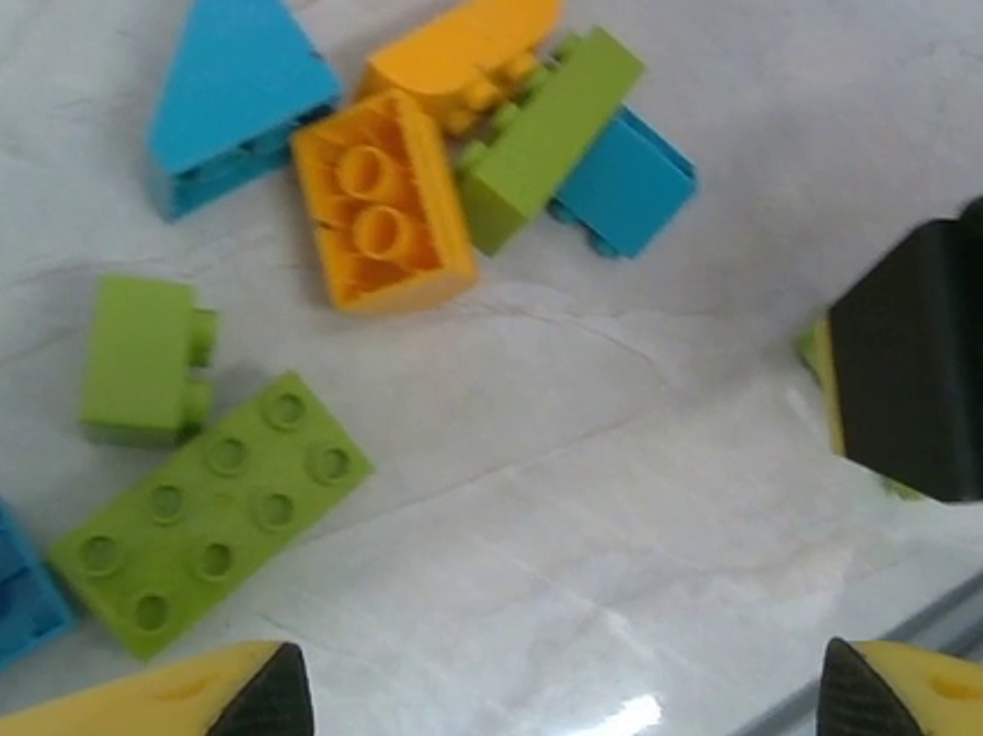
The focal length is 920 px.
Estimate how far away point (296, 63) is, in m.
0.22
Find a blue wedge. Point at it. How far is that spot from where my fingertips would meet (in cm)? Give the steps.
Where the fingertips would meet: pixel (566, 691), depth ~ 9.3 cm
Blue wedge: pixel (235, 77), depth ~ 21.0 cm
Ahead = object depth - fingertip depth = 21.0 - 9.3 = 11.7 cm
Right of the fingertips ~ -7.5 cm
Down from the fingertips ~ -9.7 cm
Total distance = sqrt(ahead**2 + right**2 + down**2) = sqrt(11.7**2 + (-7.5)**2 + (-9.7)**2) = 16.9 cm
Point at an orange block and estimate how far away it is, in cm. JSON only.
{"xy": [382, 205], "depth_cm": 22.5}
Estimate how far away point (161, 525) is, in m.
0.19
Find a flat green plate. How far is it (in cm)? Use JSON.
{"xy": [212, 511], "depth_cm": 19.7}
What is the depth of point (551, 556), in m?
0.25
